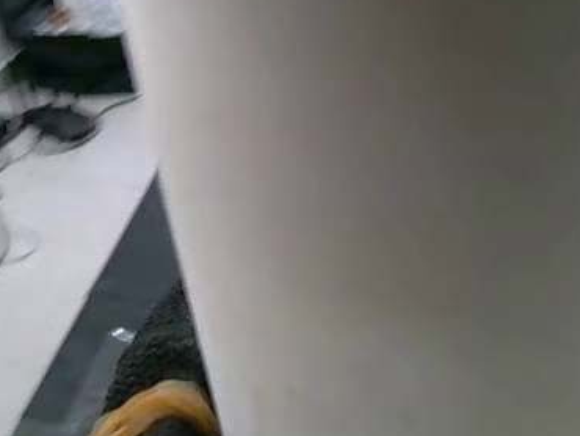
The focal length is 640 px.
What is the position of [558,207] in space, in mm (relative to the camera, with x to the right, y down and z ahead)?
(22, -1, 50)

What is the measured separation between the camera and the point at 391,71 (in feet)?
0.16

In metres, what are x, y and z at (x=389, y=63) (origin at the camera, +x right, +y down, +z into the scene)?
(0.008, -0.012, 0.048)

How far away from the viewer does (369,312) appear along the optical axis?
5.6cm

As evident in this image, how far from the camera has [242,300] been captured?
0.06m

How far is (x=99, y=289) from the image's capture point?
0.926ft

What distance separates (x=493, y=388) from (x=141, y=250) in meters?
0.26

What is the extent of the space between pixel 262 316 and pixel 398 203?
1.8 cm

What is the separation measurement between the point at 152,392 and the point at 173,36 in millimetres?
39

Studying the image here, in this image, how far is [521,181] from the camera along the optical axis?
0.05 m

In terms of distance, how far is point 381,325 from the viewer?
57 millimetres

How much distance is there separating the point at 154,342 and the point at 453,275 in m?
0.04

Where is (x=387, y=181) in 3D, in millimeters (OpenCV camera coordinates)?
(8, -3, 51)

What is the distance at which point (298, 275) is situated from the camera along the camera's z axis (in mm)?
57

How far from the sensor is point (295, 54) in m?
0.05

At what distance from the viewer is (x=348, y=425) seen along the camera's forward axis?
0.06m

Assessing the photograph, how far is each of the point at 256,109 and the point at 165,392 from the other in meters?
0.04
